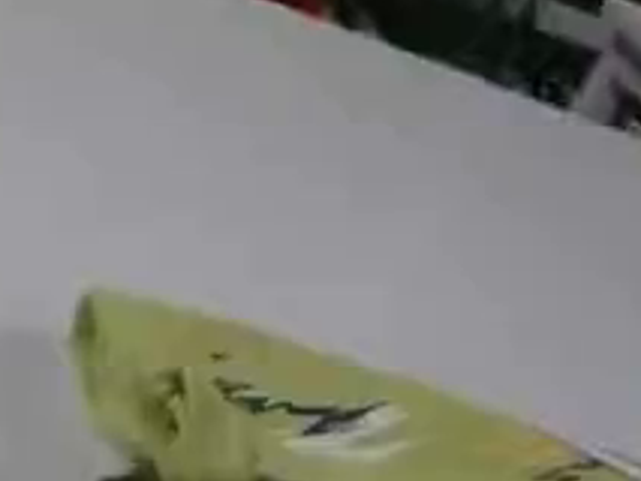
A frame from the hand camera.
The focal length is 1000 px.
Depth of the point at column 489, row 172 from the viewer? 54.1 cm
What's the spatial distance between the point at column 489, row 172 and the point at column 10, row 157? 28.1 cm
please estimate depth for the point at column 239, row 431 24.7 cm
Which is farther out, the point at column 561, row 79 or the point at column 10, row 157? the point at column 561, row 79
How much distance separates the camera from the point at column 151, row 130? 40.6 cm
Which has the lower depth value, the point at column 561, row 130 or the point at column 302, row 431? the point at column 302, row 431
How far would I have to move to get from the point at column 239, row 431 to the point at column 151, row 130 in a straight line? 19.1 cm
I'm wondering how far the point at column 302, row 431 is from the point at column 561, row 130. 45.1 cm
